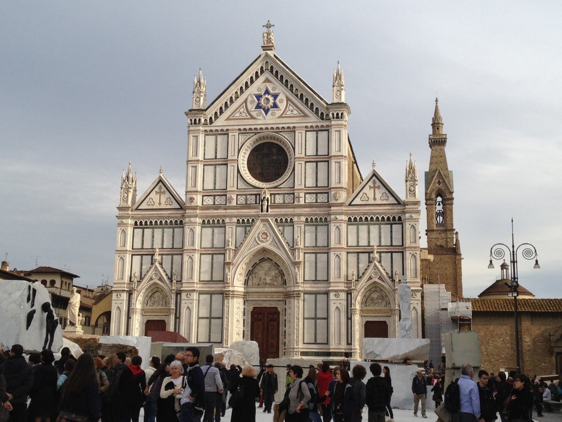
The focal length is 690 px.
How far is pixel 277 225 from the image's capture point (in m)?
39.4

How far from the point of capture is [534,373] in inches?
1401

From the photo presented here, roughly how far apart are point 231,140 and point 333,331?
12.5 meters

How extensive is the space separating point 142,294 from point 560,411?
76.9ft

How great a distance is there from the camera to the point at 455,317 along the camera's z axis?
3734cm

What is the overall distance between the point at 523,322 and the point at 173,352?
19.9 metres

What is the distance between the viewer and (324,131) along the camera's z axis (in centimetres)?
4009

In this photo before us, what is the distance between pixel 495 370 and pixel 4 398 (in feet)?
102

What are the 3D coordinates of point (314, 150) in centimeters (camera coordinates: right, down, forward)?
(191, -349, 3994)

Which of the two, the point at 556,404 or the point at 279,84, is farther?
the point at 279,84

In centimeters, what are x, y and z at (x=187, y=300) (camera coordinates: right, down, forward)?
(-528, 506, 3912)

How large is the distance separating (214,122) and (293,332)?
1317 centimetres

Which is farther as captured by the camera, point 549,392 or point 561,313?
point 561,313

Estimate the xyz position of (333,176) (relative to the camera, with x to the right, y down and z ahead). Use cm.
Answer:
(296, -194, 3919)

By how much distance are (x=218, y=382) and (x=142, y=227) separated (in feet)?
96.3

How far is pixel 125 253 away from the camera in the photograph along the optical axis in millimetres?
40344

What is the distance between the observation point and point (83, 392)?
8.51 metres

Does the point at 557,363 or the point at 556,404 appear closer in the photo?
the point at 556,404

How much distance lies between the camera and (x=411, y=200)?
38438 millimetres

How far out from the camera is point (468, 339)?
62.0 ft

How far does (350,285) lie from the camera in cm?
3806
